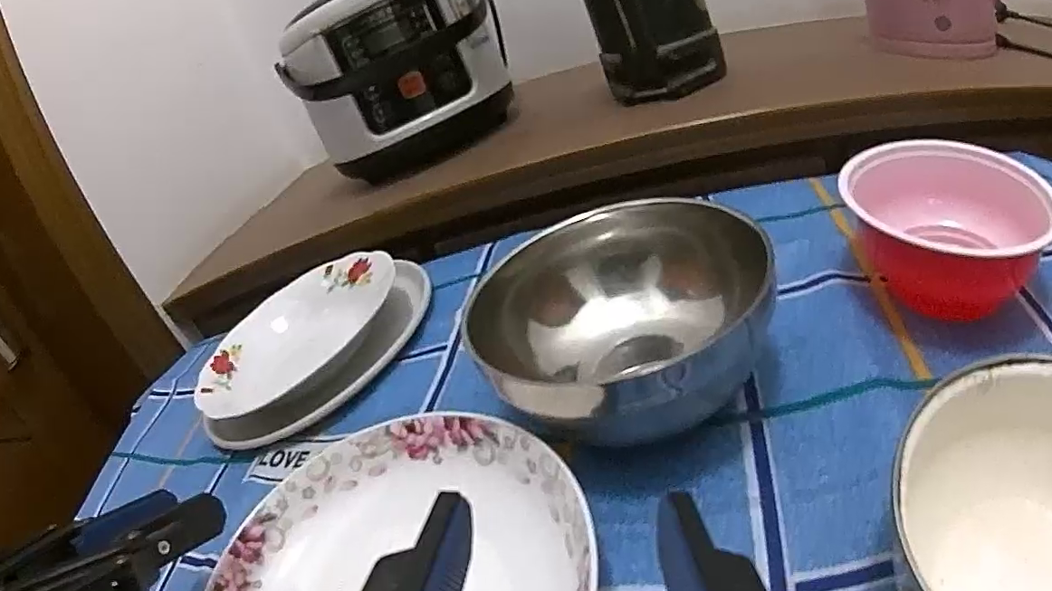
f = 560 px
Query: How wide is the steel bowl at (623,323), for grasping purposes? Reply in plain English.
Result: It measures about 11.5 cm.
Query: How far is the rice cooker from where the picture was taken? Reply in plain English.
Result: The depth is 42.7 cm.
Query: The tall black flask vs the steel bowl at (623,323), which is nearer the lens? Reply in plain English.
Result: Closer: the steel bowl
